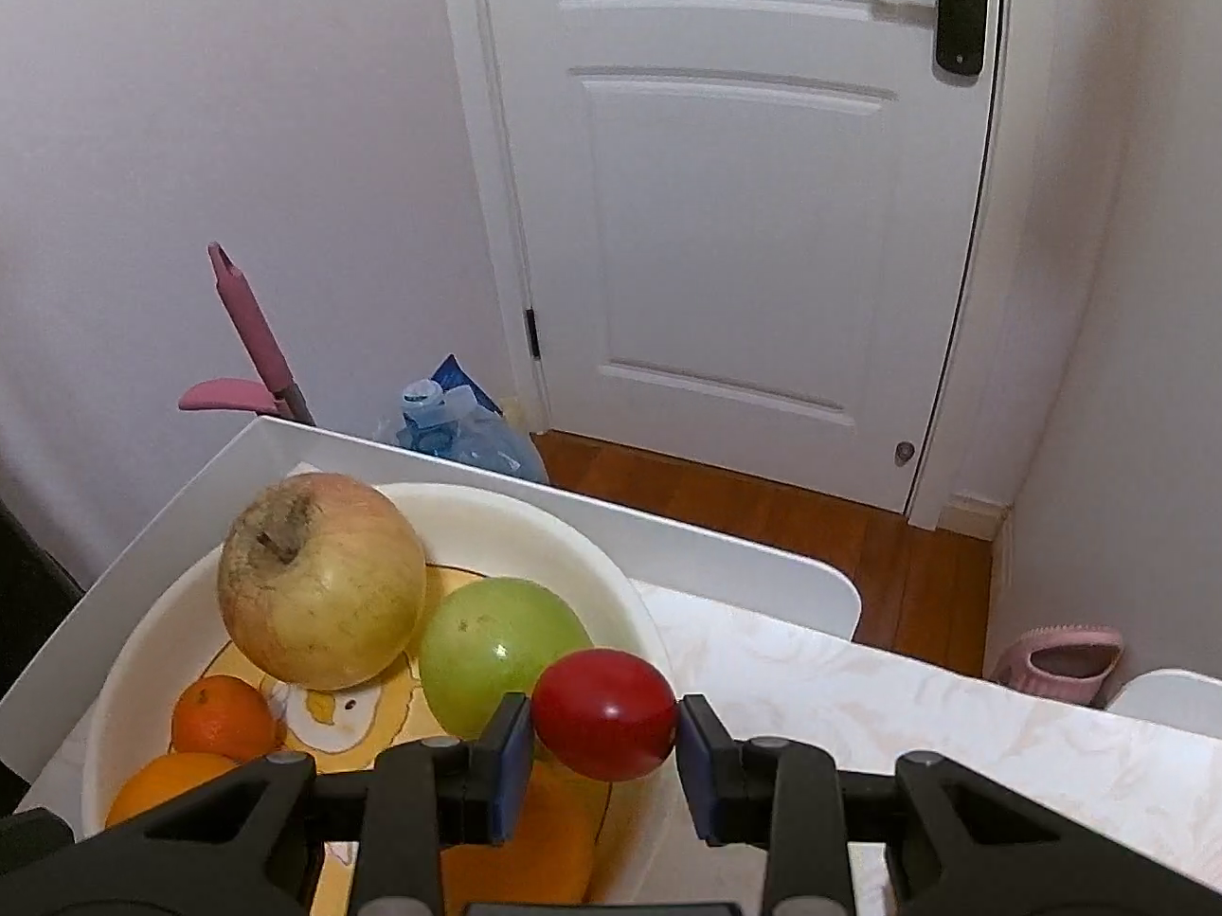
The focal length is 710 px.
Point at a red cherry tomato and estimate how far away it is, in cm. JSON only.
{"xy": [603, 727], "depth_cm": 12.5}
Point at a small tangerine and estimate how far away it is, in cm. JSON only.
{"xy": [221, 713], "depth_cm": 18.8}
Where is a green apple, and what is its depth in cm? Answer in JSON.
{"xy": [495, 651], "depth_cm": 17.9}
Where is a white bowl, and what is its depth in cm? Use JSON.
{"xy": [495, 502], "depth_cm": 23.2}
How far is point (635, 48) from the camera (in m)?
0.788
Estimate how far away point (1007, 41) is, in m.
0.557
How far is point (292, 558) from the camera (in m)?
0.187
